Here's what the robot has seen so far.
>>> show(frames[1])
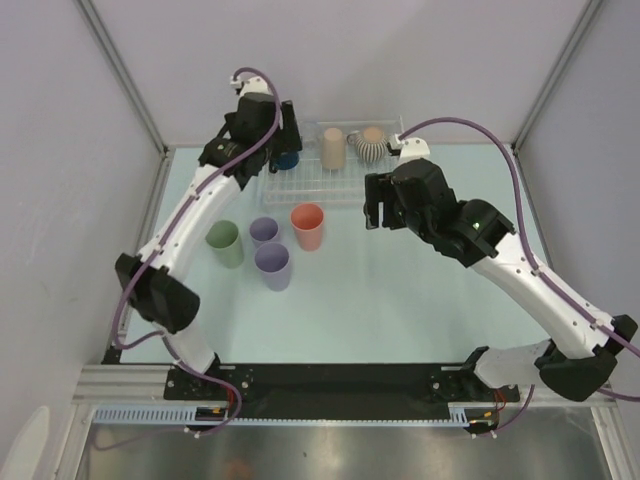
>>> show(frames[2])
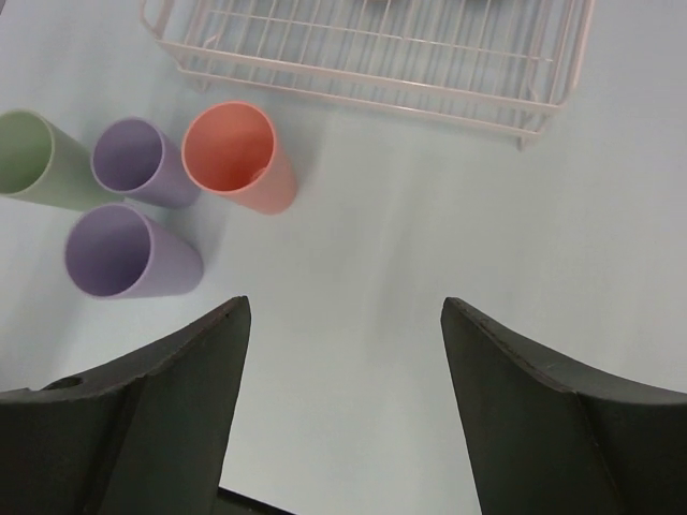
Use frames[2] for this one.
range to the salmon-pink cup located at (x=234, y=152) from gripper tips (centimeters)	32.9
